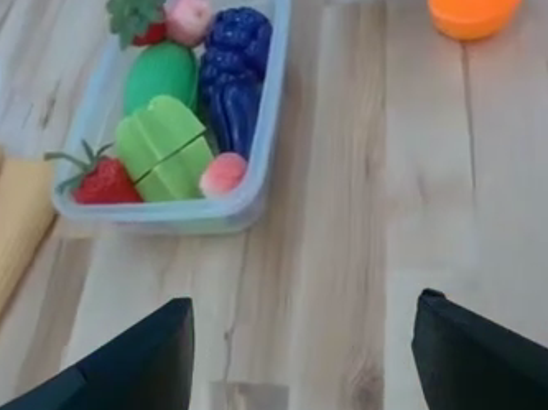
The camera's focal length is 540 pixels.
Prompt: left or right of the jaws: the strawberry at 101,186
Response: I'd say left.

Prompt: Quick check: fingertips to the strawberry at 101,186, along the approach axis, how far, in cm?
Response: Estimated 16.9 centimetres.

